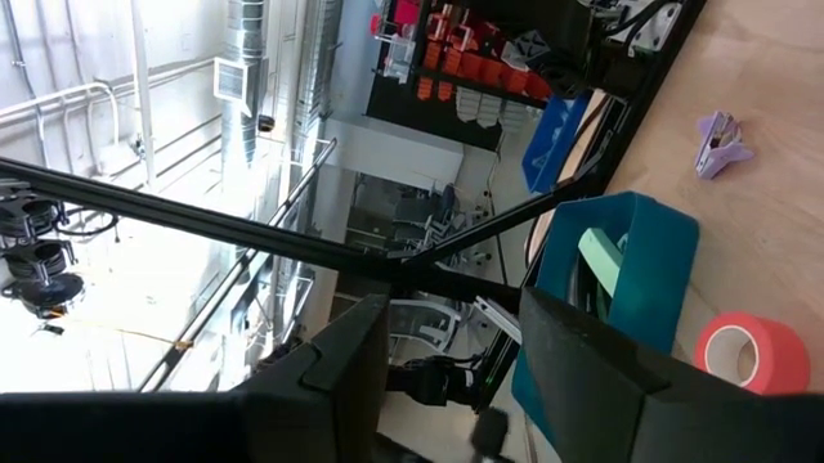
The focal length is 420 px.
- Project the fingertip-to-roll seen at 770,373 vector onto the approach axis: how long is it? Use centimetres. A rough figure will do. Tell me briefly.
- About 11 centimeters.
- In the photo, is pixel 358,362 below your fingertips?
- Yes.
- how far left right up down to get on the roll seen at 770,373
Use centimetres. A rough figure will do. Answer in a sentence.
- The move is 21 centimeters to the right and 11 centimeters down.
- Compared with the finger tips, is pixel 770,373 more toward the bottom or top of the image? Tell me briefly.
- Pixel 770,373 is closer to the bottom edge than the finger tips.
